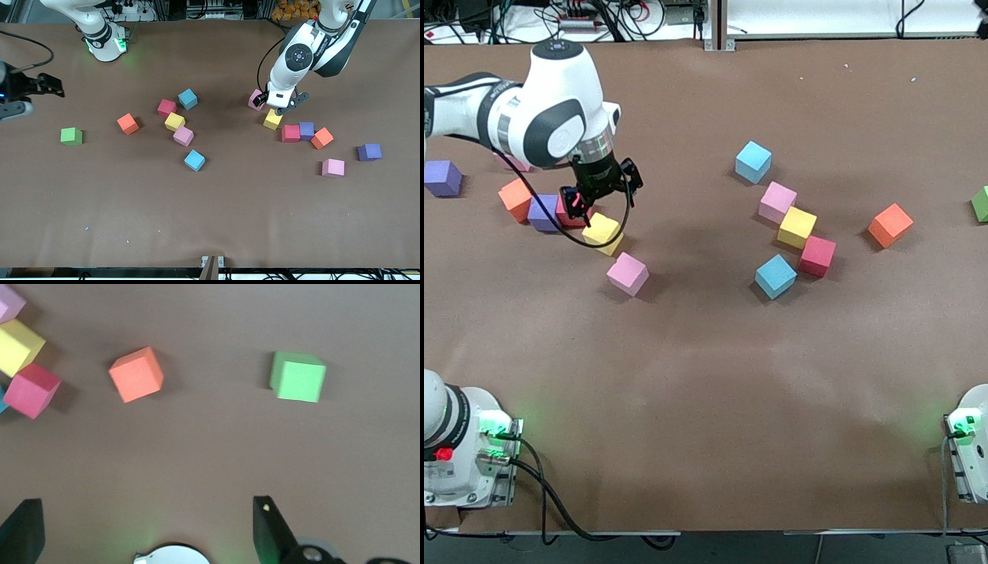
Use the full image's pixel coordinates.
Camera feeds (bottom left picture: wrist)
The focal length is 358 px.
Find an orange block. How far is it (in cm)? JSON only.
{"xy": [135, 374], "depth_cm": 55.1}
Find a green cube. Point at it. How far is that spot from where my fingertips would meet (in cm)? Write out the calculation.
Where the fingertips would meet: pixel (149, 501), depth ≈ 16.4 cm
Green cube: pixel (299, 376), depth ≈ 53.2 cm
Ahead = object depth - fingertip depth = 53.2 - 16.4 = 36.8 cm
Right of the fingertips ≈ 20.1 cm
Down from the fingertips ≈ -5.3 cm
Straight-line distance = √(ahead² + right² + down²) = √(36.8² + 20.1² + (-5.3)²) = 42.3 cm
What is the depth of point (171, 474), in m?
0.675
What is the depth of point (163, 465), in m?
0.670
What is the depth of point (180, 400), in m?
0.624
